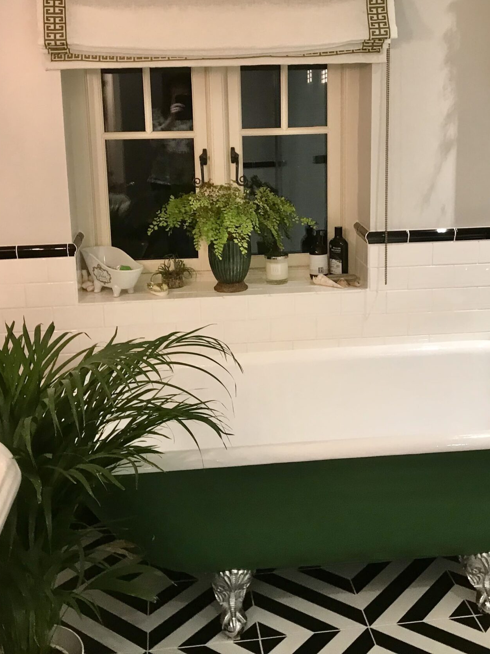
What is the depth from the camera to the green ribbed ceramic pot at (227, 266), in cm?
322.5
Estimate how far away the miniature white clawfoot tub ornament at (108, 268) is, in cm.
322.5
